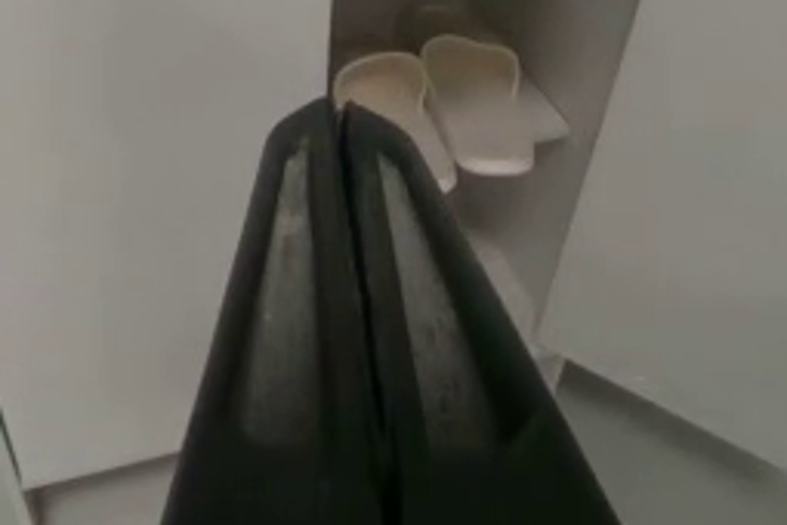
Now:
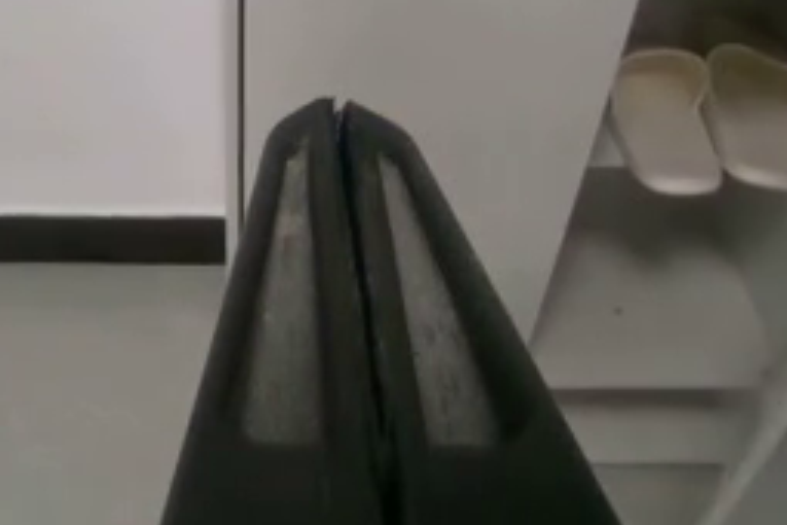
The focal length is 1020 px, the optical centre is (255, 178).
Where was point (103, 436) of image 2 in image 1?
out of view
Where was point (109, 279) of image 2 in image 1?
out of view
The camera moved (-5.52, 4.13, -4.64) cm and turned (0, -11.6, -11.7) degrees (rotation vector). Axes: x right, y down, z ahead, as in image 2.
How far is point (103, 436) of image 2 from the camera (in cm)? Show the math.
Same point in image 1: out of view, so can't triangulate
Estimated depth: about 98.6 cm
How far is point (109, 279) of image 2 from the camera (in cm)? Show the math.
Same point in image 1: out of view, so can't triangulate
Estimated depth: about 111.8 cm
